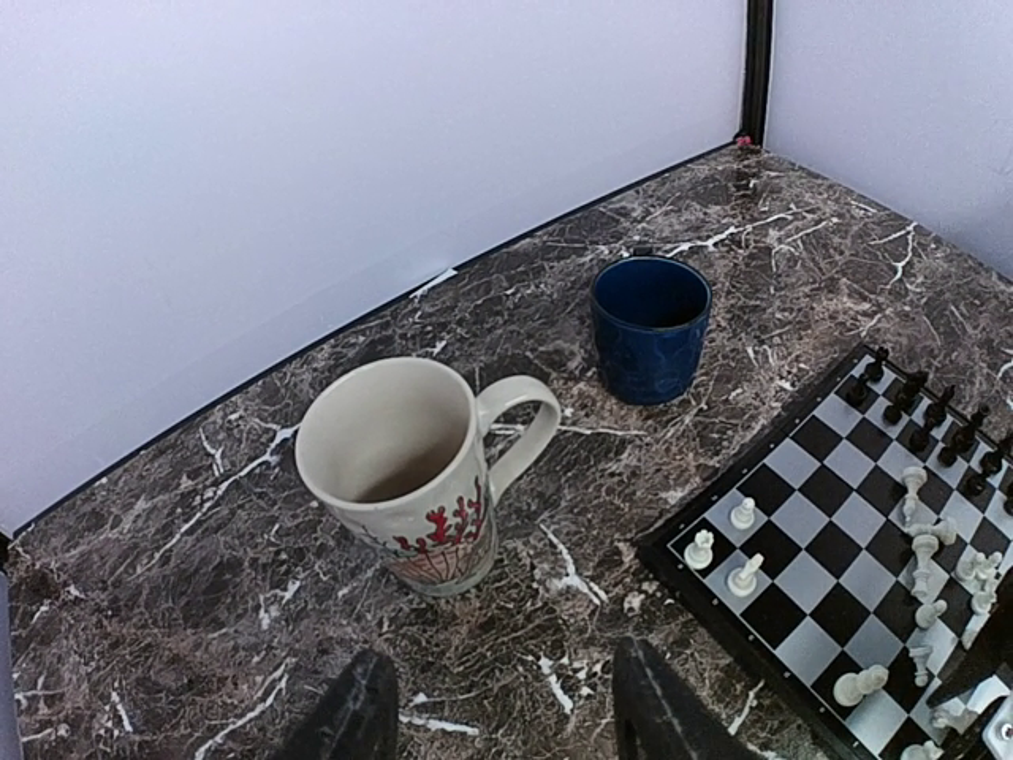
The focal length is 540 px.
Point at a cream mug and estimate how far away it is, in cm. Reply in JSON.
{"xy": [388, 442], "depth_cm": 31.6}
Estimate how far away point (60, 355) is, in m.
0.39
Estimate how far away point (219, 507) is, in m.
0.41
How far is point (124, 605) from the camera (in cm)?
35.0
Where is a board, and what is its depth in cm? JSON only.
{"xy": [828, 613], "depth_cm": 26.2}
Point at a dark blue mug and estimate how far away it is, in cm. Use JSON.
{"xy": [649, 300], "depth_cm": 42.2}
